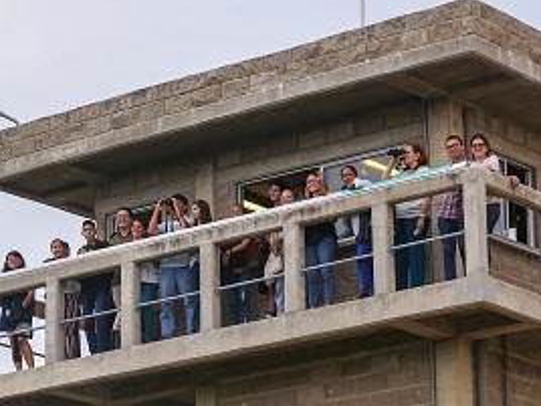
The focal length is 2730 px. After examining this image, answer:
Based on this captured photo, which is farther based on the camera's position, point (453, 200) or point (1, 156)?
point (1, 156)

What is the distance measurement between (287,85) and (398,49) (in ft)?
4.32

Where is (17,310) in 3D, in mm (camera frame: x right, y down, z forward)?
(-2666, 1126, 28643)

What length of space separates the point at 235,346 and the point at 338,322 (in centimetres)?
125

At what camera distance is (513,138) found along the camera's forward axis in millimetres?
28049

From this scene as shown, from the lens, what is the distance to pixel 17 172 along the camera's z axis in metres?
29.9

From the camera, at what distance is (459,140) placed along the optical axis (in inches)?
1019

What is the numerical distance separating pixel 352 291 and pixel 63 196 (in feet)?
16.1

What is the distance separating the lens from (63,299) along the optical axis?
28.1m

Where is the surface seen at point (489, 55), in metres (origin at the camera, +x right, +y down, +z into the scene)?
(2.09, -1.41, 26.21)

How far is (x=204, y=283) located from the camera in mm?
26660

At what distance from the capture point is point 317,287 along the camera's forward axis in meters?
26.2

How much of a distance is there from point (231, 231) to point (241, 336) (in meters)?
1.07

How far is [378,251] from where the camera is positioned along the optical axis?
25.4 meters

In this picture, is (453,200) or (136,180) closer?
(453,200)

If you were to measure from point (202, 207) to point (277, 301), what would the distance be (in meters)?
1.64

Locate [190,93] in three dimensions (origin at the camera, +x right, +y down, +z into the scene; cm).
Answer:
(-83, -113, 2831)

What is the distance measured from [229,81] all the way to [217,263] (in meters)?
2.18

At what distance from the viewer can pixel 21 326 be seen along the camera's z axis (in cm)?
2858

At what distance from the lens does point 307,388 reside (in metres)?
27.0
